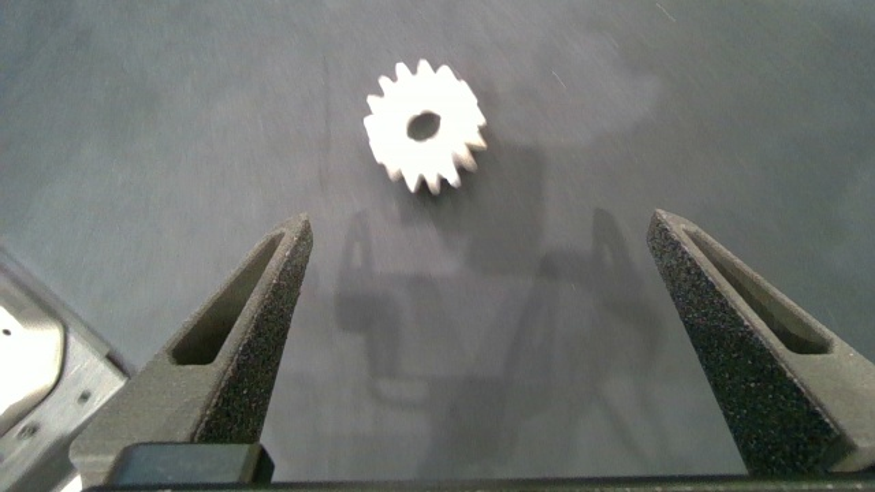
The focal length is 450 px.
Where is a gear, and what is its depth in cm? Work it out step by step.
Location: (424, 122)
Endpoints: (369, 143), (479, 109)
Size in the image = √((479 − 369)² + (143 − 109)²) = 115 px
True size ≈ 4.2 cm
Depth = focal length × true size / size in the image = 450 × 4.2 / 115 = 16.4 cm
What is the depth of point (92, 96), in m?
0.193
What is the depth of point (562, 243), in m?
0.186
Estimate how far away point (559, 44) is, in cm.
17.1
